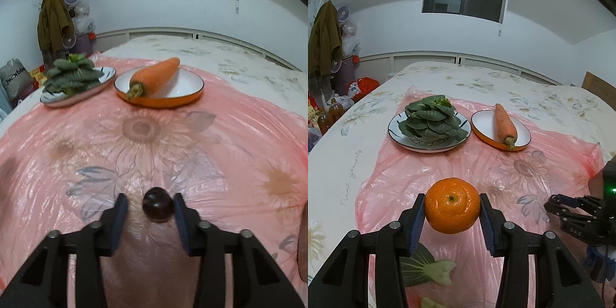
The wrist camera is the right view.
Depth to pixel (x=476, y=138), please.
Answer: 13.5 inches
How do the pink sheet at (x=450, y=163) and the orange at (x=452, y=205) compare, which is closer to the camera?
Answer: the orange
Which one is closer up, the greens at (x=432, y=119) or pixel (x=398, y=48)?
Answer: the greens at (x=432, y=119)
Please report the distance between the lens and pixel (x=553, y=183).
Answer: 10.9 inches
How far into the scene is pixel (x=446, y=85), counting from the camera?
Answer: 23.4 inches
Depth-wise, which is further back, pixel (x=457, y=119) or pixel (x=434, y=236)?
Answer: pixel (x=457, y=119)
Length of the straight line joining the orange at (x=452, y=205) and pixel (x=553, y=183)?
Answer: 11.2 inches
